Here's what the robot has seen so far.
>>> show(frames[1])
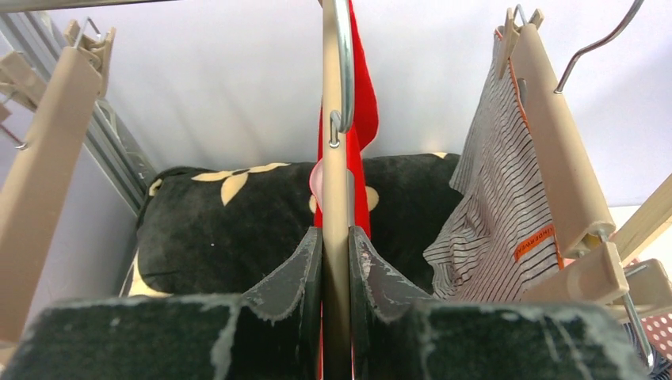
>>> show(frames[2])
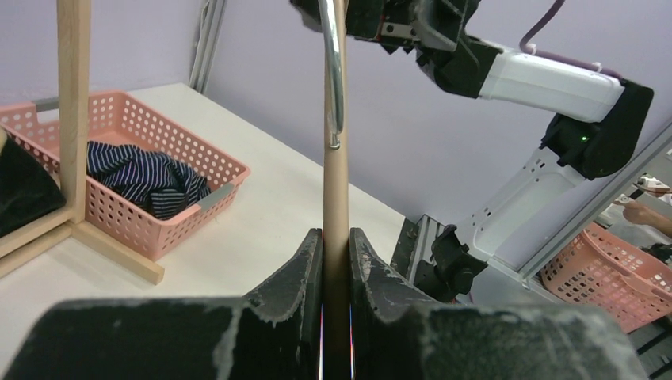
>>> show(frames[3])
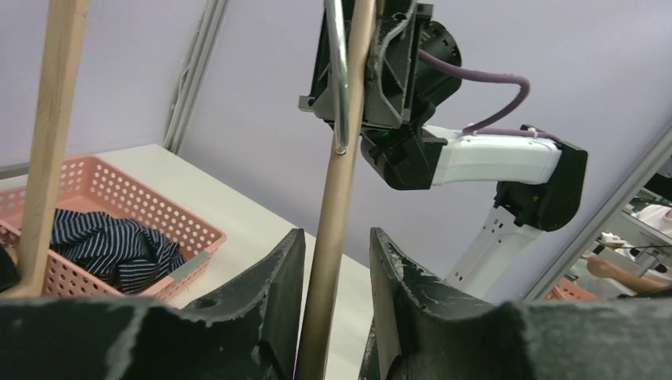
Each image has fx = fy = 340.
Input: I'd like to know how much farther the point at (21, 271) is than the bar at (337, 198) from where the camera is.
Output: 23.8 centimetres.
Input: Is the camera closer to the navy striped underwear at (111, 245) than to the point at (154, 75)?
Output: Yes.
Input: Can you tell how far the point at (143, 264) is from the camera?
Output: 46.9 centimetres.
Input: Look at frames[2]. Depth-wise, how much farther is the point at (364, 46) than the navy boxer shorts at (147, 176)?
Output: 33.6 centimetres.
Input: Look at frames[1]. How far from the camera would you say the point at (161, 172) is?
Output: 62.6 centimetres.
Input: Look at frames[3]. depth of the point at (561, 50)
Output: 69.7 centimetres.
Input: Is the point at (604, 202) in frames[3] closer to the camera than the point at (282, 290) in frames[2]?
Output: No.
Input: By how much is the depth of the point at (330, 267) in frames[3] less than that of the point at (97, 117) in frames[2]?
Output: 45.8 centimetres.
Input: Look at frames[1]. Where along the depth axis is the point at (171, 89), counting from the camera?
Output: 51.8 centimetres.
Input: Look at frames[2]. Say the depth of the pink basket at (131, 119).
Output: 62.2 centimetres.
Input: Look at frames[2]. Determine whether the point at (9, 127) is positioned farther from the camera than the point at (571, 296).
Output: No.
